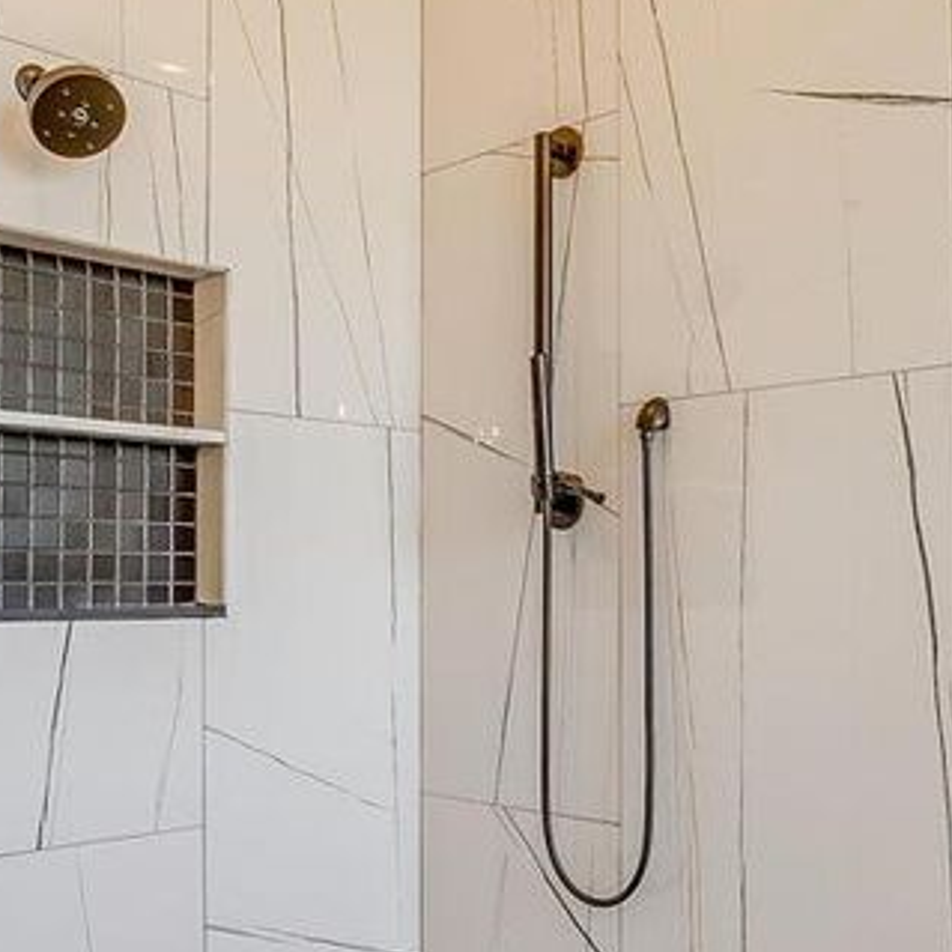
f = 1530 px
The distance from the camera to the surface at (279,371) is 250 centimeters.
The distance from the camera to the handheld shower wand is 241 centimeters.
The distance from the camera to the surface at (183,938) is 237 centimeters.
